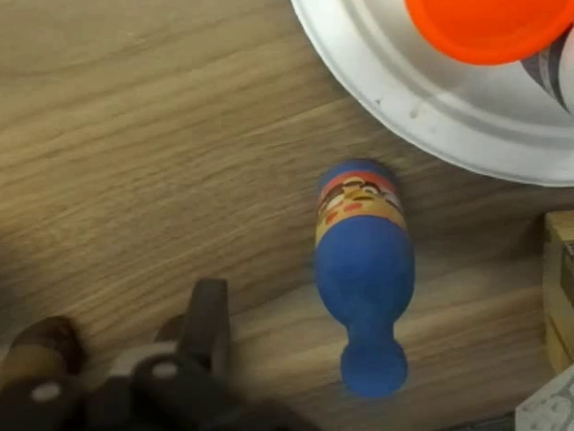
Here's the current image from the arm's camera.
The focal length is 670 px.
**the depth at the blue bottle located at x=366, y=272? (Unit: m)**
0.197 metres.

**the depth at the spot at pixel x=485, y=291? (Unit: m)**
0.286 metres.

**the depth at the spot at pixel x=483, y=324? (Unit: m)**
0.295 metres.

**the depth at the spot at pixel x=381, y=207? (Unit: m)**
0.224 metres.

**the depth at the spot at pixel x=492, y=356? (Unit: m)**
0.302 metres.

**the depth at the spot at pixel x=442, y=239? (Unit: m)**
0.277 metres.

